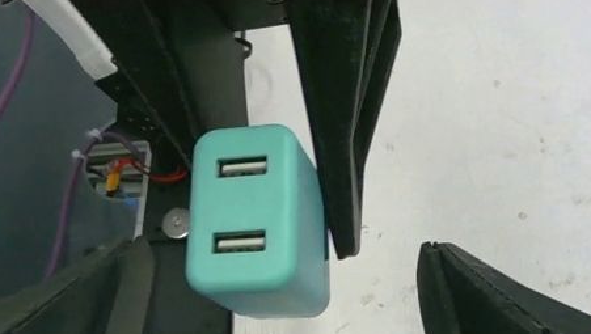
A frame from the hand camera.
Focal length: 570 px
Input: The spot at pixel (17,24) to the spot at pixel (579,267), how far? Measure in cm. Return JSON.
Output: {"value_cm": 64.7}
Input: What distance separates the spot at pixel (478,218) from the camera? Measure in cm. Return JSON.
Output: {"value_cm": 47.0}
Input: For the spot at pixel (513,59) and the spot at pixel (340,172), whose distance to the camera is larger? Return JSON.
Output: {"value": "spot at pixel (513,59)"}
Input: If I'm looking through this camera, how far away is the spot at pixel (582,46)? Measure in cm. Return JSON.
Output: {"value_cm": 54.3}
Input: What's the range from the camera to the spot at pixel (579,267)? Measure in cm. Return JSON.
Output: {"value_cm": 43.6}
